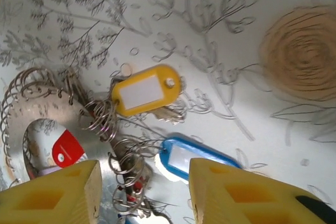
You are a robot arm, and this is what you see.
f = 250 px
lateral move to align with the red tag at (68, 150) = Left 5.5 cm
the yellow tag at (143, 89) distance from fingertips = 6.3 cm
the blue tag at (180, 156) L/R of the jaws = Right
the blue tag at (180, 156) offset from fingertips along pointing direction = 4.0 cm
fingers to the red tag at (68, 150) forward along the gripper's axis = 7.3 cm
